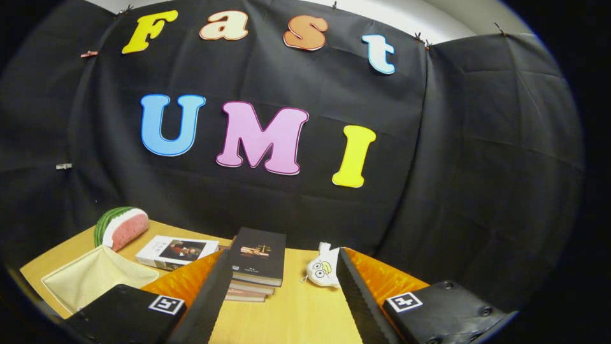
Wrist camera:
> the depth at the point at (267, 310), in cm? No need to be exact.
The point at (267, 310) sits about 44 cm away.
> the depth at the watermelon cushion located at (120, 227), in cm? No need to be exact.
The watermelon cushion located at (120, 227) sits about 49 cm away.
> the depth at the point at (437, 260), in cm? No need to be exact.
The point at (437, 260) sits about 79 cm away.
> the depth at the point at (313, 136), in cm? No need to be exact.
The point at (313, 136) sits about 90 cm away.
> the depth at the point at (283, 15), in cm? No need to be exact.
The point at (283, 15) sits about 73 cm away.
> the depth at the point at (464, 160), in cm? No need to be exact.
The point at (464, 160) sits about 78 cm away.
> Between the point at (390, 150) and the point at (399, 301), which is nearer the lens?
Should be the point at (399, 301).
